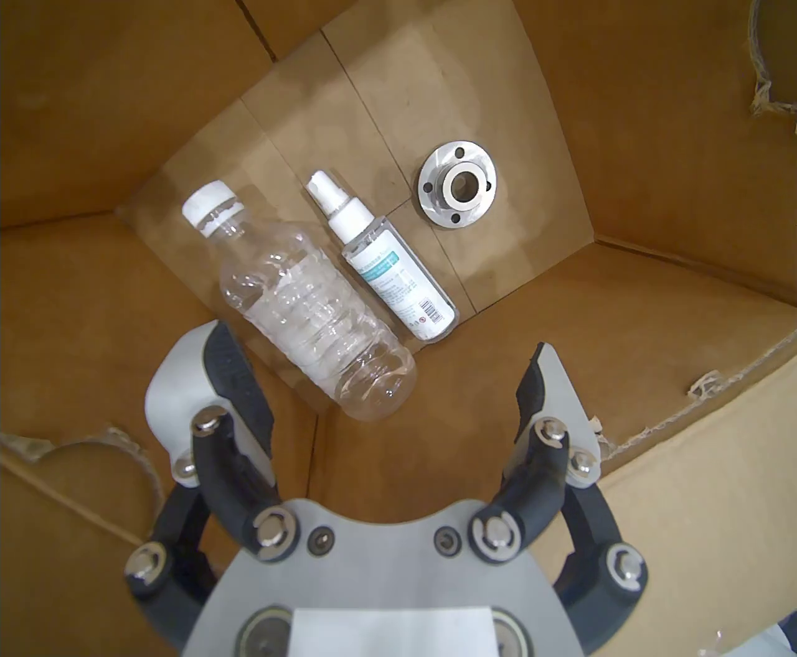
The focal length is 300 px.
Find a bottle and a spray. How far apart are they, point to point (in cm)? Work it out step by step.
Bottle: at (311, 311), depth ≈ 19.7 cm
Spray: at (389, 270), depth ≈ 20.1 cm
Gap in the image plane ≈ 5.9 cm
Depth gap = 20.1 - 19.7 = 0.4 cm
Distance = √(gap in the image plane² + depth gap²) = √(5.9² + 0.4²) = 5.9 cm
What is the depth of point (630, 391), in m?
0.142
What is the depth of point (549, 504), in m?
0.066
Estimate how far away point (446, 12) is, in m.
0.182
